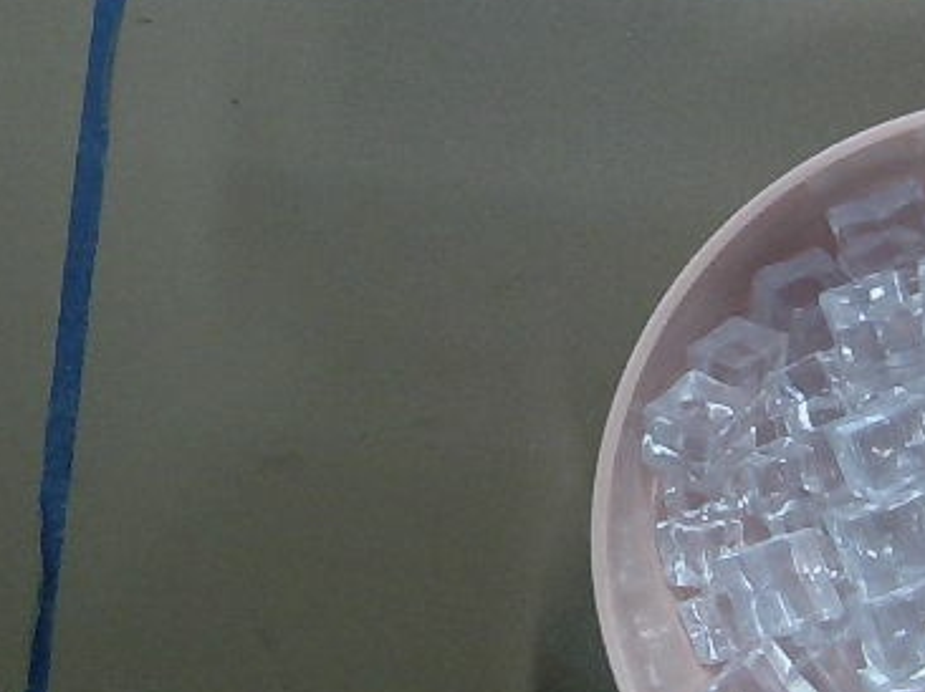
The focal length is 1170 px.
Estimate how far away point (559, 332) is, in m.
0.363
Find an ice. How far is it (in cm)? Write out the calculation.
Position in the image: (885, 228)
Edge pixels: (875, 194), (894, 267)
Apparent size = √((894 - 875)² + (267 - 194)²) = 75 px
Real size ≈ 2.0 cm
Distance = focal length × real size / apparent size = 1170 × 2.0 / 75 = 31.2 cm
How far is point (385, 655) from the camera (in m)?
0.367
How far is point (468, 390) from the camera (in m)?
0.365
